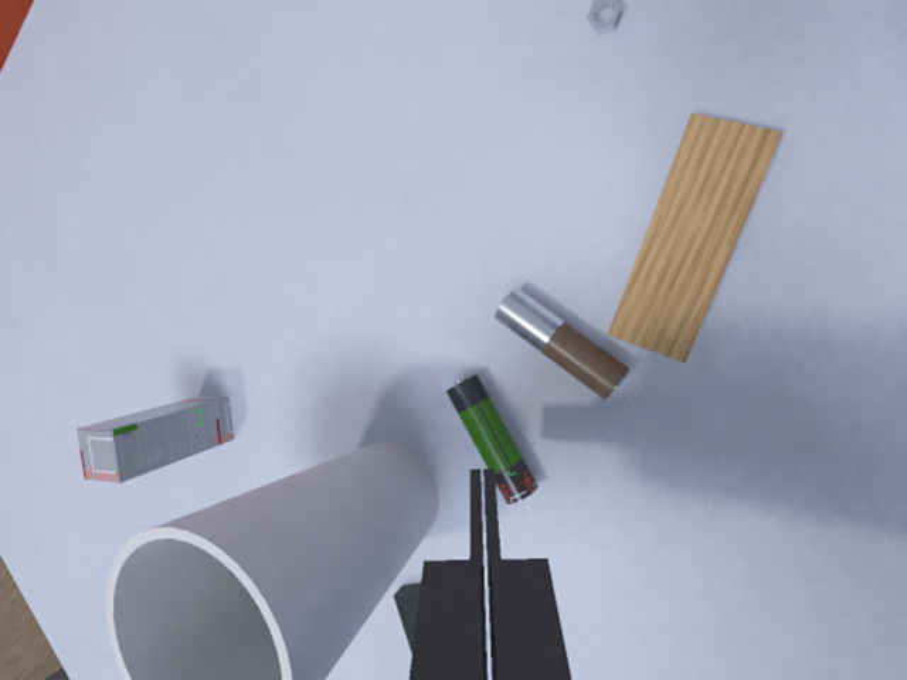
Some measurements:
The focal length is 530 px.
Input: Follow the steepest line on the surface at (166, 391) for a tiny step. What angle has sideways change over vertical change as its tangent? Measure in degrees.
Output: 90
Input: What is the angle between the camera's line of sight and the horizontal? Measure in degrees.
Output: 66
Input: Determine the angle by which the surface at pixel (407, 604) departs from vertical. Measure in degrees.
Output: 90
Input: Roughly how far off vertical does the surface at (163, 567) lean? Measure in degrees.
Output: 6
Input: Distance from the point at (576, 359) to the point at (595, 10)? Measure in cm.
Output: 11.7
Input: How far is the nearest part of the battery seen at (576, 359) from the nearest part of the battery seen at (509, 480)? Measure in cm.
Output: 2.3
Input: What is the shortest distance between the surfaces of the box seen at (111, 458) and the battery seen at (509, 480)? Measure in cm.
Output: 12.5
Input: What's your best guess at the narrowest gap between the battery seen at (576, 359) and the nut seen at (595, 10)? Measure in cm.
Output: 9.0
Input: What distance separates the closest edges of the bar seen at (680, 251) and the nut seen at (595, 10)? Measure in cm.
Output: 4.0
